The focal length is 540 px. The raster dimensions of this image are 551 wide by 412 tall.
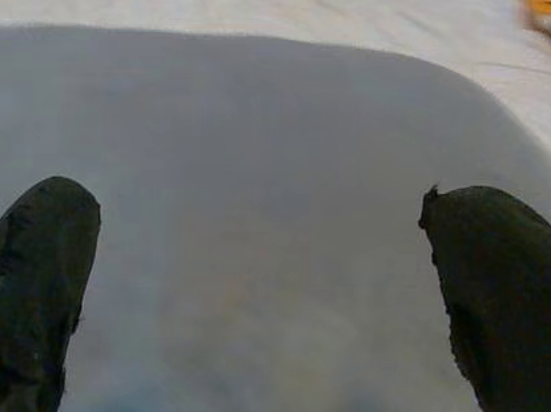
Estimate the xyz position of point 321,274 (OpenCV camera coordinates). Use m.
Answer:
(0.015, 0.023, 0.192)

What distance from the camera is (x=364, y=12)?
0.620 metres

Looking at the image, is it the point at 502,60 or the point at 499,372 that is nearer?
the point at 499,372

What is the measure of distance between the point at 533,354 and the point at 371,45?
0.528 meters

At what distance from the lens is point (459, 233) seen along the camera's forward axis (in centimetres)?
9.3

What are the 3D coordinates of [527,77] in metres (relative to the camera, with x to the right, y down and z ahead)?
(0.241, -0.124, 0.532)

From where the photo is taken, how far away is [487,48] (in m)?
0.569

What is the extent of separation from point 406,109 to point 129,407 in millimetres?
167

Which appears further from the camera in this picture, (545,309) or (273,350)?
(273,350)

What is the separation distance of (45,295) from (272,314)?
11.9cm

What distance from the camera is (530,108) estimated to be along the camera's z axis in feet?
1.620

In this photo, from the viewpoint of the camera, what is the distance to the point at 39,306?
6.9cm

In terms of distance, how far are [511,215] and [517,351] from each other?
20 millimetres

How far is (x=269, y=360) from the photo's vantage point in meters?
0.176

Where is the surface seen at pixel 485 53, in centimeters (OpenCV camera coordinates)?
(21.4, -15.7, 56.2)

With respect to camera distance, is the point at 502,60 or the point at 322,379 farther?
the point at 502,60

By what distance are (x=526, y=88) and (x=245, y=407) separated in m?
0.458

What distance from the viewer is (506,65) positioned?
54.7 centimetres

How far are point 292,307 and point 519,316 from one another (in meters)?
0.114

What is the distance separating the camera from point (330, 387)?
17.4 centimetres

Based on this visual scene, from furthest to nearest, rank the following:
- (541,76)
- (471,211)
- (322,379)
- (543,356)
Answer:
(541,76), (322,379), (471,211), (543,356)

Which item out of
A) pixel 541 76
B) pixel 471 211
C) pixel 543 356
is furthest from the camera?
pixel 541 76

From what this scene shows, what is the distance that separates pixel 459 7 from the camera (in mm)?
642
